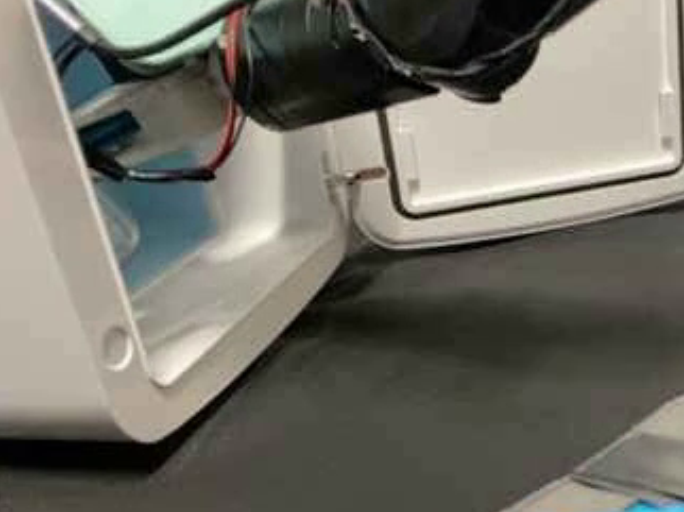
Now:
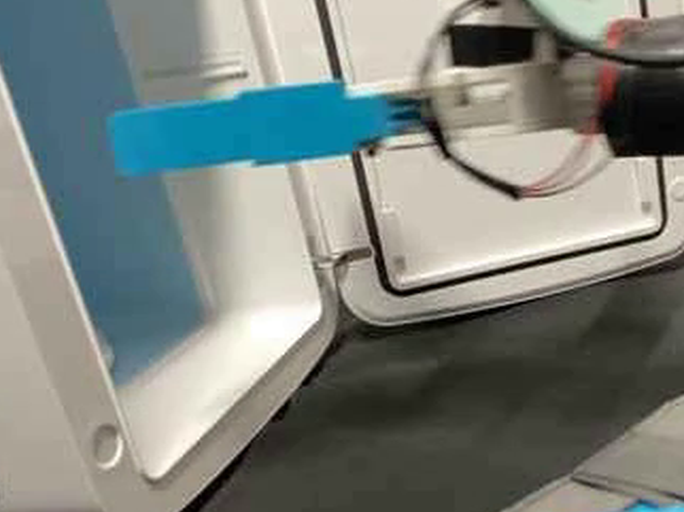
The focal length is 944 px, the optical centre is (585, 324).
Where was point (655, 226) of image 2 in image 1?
[673, 163]
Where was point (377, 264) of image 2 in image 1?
[390, 185]
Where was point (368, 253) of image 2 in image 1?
[382, 173]
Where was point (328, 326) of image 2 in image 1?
[339, 245]
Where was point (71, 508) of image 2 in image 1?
[83, 410]
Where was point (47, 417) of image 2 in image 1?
[62, 316]
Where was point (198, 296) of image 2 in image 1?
[207, 208]
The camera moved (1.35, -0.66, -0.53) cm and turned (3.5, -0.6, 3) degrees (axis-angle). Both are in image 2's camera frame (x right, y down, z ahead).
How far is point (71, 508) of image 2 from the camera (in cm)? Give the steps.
In image 1: (83, 410)
Lens distortion: too large to triangulate
Depth ≈ 40.2 cm
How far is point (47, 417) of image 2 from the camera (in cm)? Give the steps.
In image 1: (62, 316)
Lens distortion: too large to triangulate
Depth ≈ 38.5 cm
